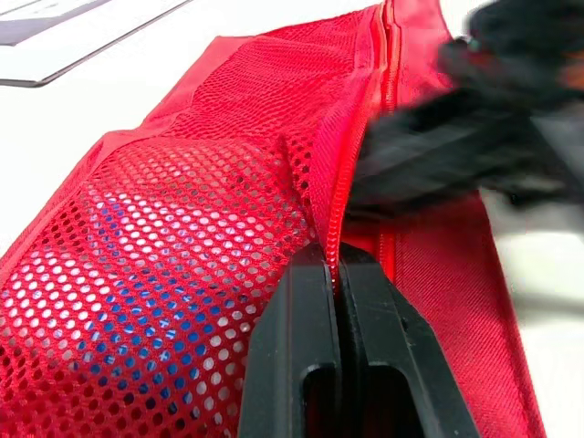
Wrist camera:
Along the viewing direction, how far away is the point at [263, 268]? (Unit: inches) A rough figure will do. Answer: I'd estimate 4 in.
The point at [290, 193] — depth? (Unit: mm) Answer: That's 117 mm.
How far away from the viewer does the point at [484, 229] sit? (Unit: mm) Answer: 121 mm from the camera.
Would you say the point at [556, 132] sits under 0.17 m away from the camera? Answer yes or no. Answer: yes
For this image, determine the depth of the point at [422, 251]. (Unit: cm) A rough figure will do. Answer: 12 cm, roughly.
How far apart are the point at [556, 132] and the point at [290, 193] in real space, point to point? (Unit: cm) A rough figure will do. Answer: I'd say 7 cm.
